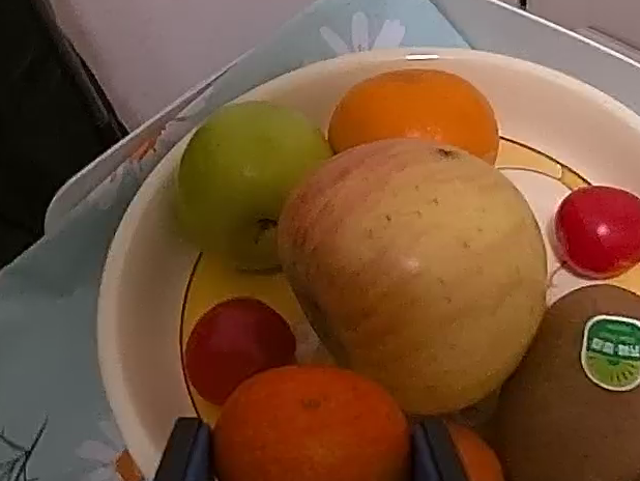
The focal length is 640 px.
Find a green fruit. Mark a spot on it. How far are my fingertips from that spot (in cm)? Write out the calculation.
Where the fingertips would meet: pixel (311, 453), depth: about 12.9 cm
Green fruit: pixel (250, 153), depth: about 18.9 cm
Forward = object depth - fingertip depth = 18.9 - 12.9 = 6.0 cm
Right of the fingertips: about -1.8 cm
Down from the fingertips: about -7.4 cm
Straight-line distance = sqrt(forward^2 + right^2 + down^2) = sqrt(6.0^2 + (-1.8)^2 + (-7.4)^2) = 9.7 cm
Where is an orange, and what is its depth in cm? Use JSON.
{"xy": [307, 444], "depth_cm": 10.8}
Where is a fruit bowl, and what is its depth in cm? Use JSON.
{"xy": [565, 135], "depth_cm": 22.1}
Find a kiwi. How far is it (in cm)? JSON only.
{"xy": [594, 402], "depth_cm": 14.0}
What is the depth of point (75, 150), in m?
0.525
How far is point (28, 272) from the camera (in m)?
0.220
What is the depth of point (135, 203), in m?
0.211
